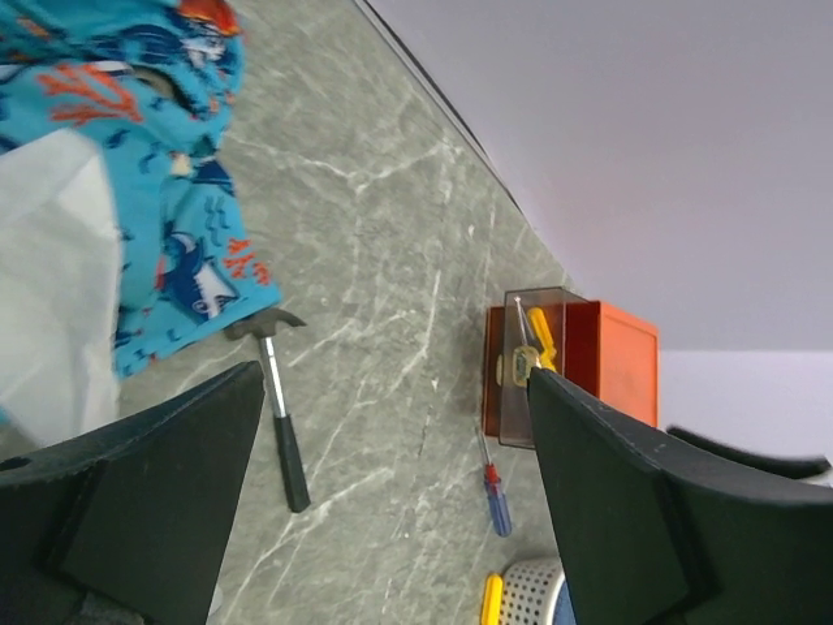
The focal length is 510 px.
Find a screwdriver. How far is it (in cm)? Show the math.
Pixel: (499, 511)
Endpoints: (483, 433), (504, 535)
Size in the image = √((504 - 483)² + (535 - 433)²) = 104 px
Actual size ≈ 13.6 cm
Depth = focal length · actual size / size in the image = 510 · 13.6 / 104 = 66.7 cm
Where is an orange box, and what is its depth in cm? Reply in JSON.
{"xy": [612, 348], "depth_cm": 58.5}
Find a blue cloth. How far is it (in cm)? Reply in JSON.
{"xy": [73, 55], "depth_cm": 24.7}
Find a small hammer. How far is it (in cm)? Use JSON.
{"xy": [258, 324], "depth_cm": 38.2}
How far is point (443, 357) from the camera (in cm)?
57.9
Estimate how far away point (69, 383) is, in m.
0.24
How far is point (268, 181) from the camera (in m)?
0.41
